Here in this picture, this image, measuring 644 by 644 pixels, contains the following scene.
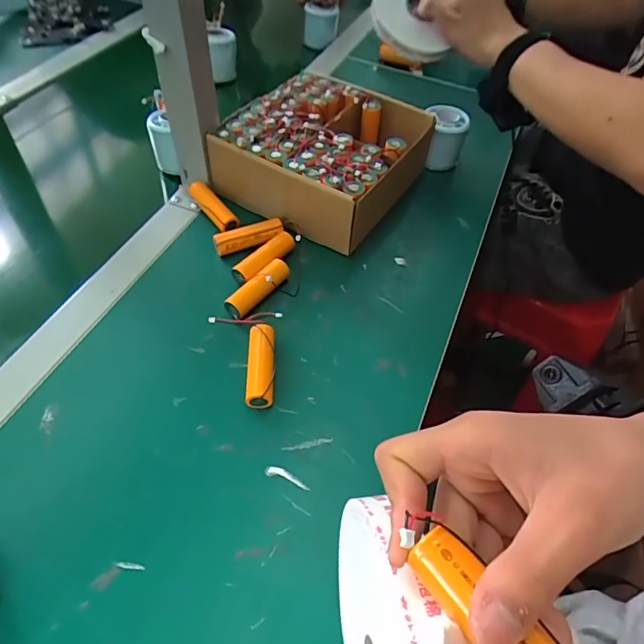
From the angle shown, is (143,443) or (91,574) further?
(143,443)

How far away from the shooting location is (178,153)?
529mm

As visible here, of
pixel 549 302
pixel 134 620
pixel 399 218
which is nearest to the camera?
pixel 134 620

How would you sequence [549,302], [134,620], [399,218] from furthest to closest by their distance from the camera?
[549,302] → [399,218] → [134,620]

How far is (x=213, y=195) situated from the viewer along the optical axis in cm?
52.3

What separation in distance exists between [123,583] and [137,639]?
3.4 cm

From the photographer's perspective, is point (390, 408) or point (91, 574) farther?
point (390, 408)

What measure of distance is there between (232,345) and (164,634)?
0.710 ft

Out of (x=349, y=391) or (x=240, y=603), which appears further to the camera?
(x=349, y=391)

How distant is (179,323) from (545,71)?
439mm

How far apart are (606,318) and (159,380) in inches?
26.75

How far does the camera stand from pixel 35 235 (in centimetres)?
79.4

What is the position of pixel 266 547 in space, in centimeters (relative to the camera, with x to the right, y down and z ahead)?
(-3.8, 15.5, 33.1)

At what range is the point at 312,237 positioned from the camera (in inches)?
20.18

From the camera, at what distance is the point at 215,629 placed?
0.30 m

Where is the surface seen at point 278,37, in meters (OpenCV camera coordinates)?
(-0.080, -0.523, 0.889)

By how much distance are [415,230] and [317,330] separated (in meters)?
0.19

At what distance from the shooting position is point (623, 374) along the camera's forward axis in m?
0.90

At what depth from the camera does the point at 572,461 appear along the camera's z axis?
7.07 inches

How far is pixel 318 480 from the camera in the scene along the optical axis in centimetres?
36.2

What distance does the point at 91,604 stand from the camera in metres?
0.31

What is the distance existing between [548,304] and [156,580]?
66.2 centimetres

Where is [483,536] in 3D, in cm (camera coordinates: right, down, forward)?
(6.9, 9.2, 20.7)
